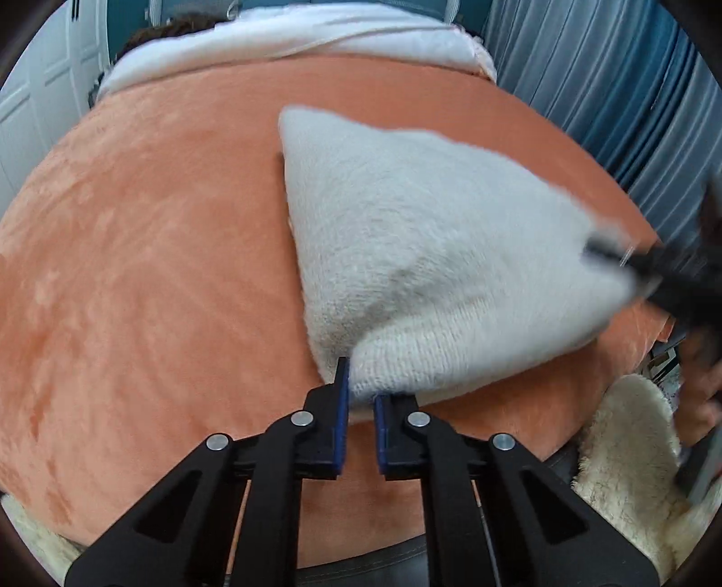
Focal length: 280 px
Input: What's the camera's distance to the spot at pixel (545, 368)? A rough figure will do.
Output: 18 cm, roughly.
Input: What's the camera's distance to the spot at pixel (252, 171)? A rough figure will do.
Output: 24 cm, roughly.
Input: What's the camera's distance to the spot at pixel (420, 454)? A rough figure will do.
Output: 7 cm, roughly.
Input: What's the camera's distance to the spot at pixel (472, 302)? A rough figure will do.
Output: 11 cm, roughly.
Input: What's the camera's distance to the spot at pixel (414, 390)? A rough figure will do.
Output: 10 cm, roughly.
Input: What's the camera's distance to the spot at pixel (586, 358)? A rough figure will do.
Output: 19 cm, roughly.
